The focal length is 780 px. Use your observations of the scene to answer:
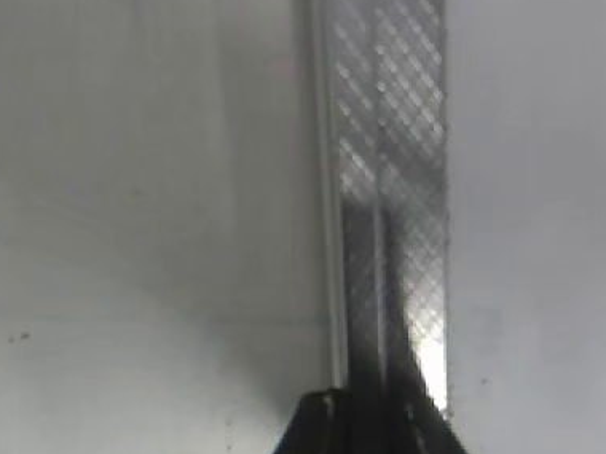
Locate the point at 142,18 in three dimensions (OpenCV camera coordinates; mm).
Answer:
(-21, -28, 106)

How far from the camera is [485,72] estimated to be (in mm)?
110

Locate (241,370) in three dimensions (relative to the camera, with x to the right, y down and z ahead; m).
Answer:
(-0.010, 0.022, 0.122)

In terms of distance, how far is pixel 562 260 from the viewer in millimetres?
120

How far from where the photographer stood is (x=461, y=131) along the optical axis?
0.11 m

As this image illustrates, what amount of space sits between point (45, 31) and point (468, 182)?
6.1 centimetres

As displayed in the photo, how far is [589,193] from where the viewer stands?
0.384ft

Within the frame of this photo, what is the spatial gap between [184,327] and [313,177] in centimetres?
3.0

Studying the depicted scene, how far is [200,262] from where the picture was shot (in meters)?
0.12

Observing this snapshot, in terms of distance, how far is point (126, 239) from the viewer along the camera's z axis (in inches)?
4.50

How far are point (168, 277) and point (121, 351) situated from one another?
14 millimetres

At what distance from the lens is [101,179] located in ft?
0.37

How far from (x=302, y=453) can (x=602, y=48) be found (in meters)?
0.07

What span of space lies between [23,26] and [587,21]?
7.7 centimetres

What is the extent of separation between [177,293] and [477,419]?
0.171 ft

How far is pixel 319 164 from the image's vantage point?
0.11 metres

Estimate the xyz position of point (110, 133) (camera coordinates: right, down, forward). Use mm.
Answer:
(-26, -13, 110)

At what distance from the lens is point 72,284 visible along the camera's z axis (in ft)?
0.38
